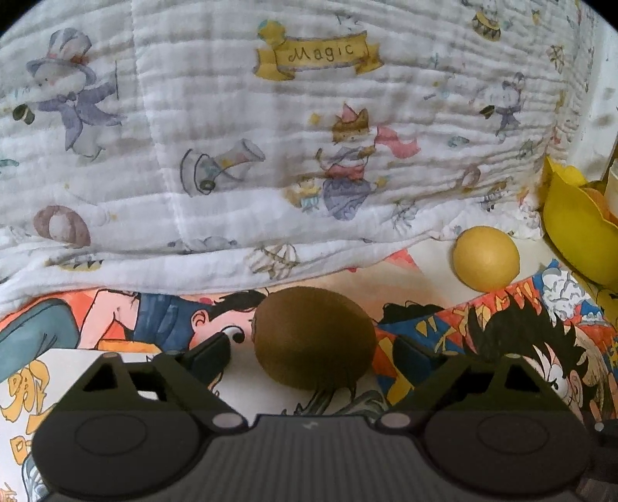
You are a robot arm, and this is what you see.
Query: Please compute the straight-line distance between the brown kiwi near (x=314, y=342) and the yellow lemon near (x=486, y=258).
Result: about 15.9 cm
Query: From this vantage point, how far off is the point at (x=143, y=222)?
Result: about 14.1 cm
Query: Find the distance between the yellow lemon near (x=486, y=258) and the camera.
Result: about 19.6 cm
